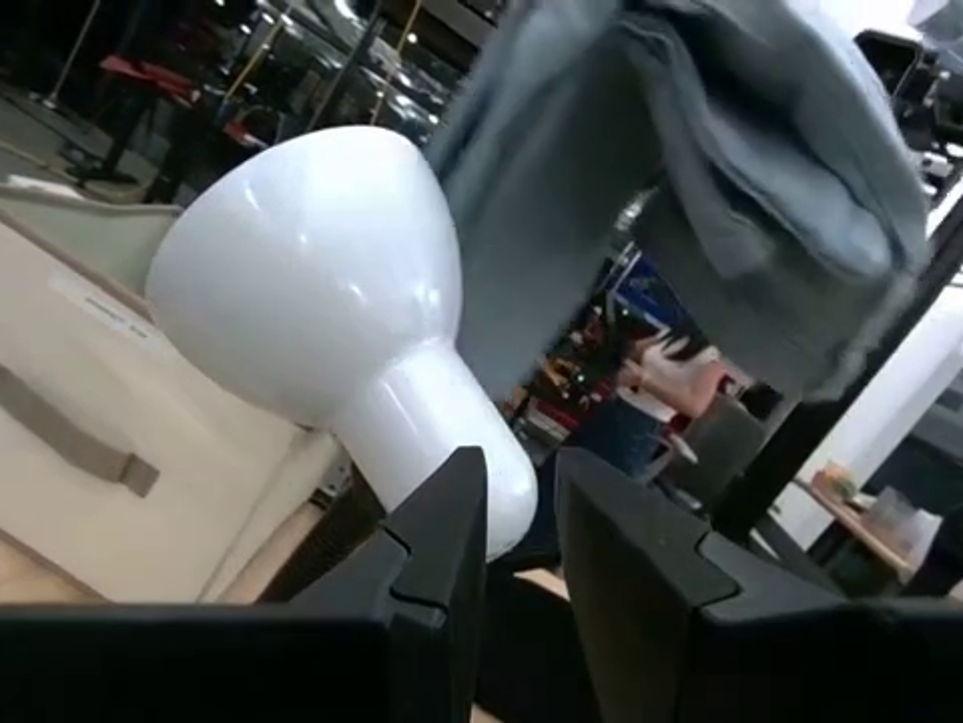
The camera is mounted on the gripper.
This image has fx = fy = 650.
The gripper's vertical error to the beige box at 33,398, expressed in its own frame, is 11.4 centimetres down.
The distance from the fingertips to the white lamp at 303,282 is 13.6 centimetres.
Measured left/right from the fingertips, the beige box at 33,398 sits 30.0 centimetres left.
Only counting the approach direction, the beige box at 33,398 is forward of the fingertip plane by 31.0 centimetres.
